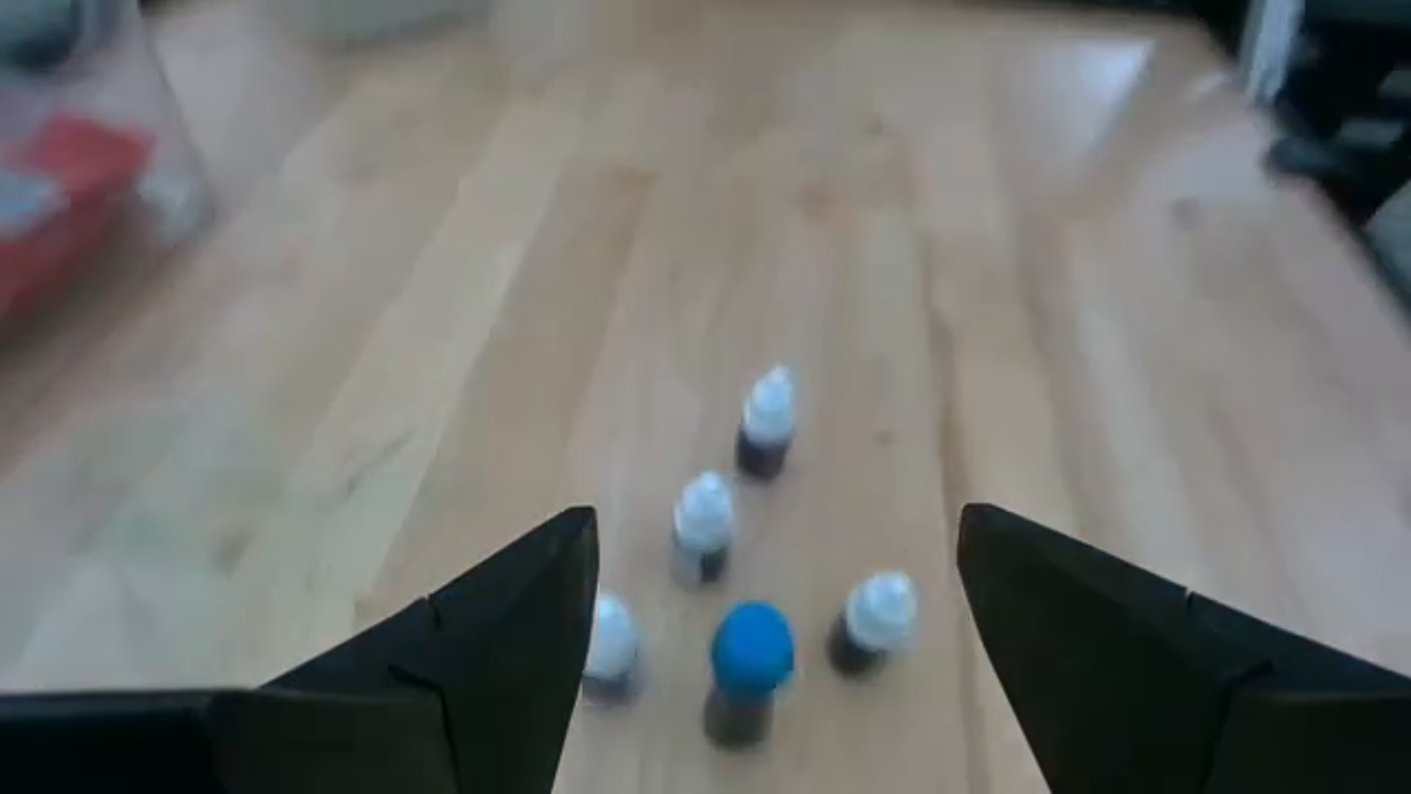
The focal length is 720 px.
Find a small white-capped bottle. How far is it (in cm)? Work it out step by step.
Position in the image: (702, 517)
Opposite edges: (673, 527), (733, 527)
Span in the image = 733 - 673 = 60 px
Physical span ≈ 1.8 cm
Depth = focal length · physical span / span in the image = 720 · 1.8 / 60 = 21.6 cm
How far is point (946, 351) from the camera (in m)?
0.314
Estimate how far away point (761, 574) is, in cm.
24.3
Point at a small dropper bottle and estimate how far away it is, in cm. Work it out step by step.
Position in the image: (869, 636)
Opposite edges: (851, 592), (891, 653)
Span in the image = √((891 - 851)² + (653 - 592)²) = 73 px
Physical span ≈ 2.0 cm
Depth = focal length · physical span / span in the image = 720 · 2.0 / 73 = 19.7 cm
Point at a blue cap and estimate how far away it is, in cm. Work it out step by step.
Position in the image: (752, 649)
Opposite edges: (752, 603), (752, 695)
Span in the image = 695 - 603 = 92 px
Physical span ≈ 2.1 cm
Depth = focal length · physical span / span in the image = 720 · 2.1 / 92 = 16.4 cm
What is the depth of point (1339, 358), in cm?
32.9
